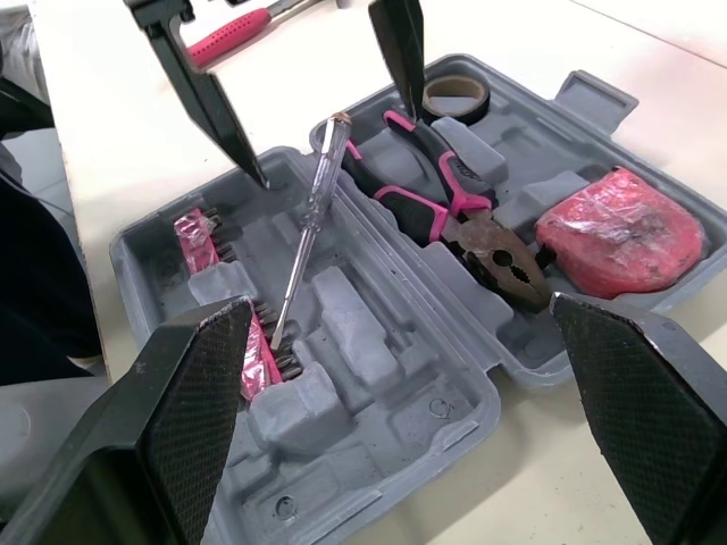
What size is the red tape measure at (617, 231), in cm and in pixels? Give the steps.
Physical size ≈ 5.7 cm
Opposite edges: (580, 190), (667, 287)
Size in the image = √((667 - 580)² + (287 - 190)²) = 130 px
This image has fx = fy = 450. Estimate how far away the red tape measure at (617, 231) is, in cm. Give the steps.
Distance = focal length · physical size / size in the image = 450 · 5.7 / 130 = 19.7 cm
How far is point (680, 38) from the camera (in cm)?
27.7
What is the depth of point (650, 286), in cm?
17.2
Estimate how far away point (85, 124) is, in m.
0.36
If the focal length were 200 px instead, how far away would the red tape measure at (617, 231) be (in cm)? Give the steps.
Distance = focal length · physical size / size in the image = 200 · 5.7 / 130 = 8.8 cm
